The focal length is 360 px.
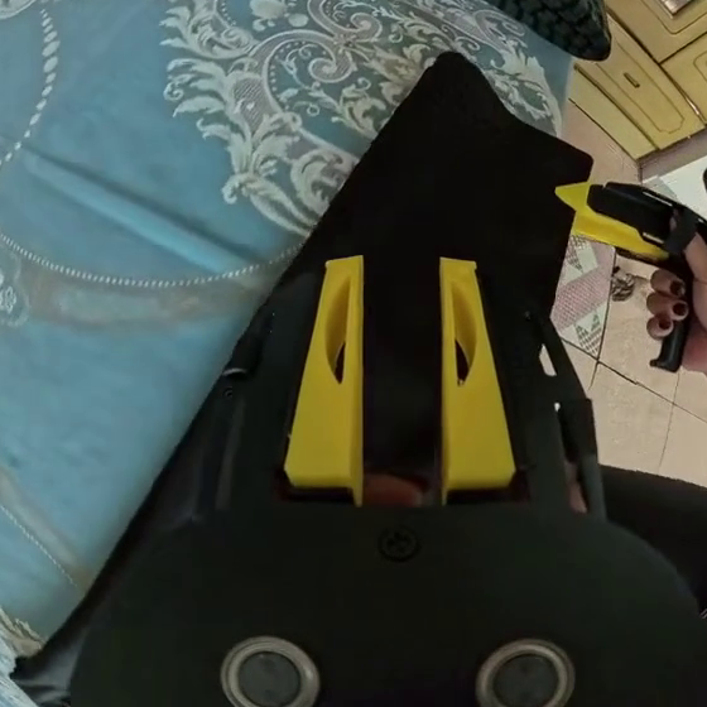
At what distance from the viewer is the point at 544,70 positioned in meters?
0.282

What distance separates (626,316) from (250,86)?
53.09 inches

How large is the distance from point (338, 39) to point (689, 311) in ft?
1.257

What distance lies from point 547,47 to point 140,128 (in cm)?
45.9

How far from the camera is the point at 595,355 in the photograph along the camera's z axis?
3.278ft

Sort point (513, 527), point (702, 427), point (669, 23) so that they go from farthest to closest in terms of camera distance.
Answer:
point (702, 427) > point (669, 23) > point (513, 527)

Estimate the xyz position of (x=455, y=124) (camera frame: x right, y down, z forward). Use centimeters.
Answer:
(7.8, -17.8, 23.3)

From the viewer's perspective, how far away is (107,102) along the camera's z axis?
0.193 m

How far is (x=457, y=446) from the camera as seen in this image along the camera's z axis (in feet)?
0.235

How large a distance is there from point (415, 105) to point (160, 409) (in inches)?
11.21

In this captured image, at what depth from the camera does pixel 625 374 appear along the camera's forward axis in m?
1.047

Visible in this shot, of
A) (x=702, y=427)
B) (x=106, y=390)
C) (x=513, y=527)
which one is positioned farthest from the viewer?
(x=702, y=427)

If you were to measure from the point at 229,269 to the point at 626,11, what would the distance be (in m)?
1.297

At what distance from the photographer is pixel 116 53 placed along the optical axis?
0.623 ft

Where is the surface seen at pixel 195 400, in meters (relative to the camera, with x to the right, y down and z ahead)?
(-0.100, 0.033, 0.218)

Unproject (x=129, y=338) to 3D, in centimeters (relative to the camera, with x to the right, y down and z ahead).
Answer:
(-14.4, -0.3, 20.7)

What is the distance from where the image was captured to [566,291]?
95.2 cm

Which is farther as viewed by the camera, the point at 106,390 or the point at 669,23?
the point at 669,23

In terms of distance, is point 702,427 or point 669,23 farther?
point 702,427

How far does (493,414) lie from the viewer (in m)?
0.075

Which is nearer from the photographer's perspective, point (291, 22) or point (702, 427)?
point (291, 22)

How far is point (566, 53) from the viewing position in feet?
0.961

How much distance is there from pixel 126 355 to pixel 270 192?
5.67 inches
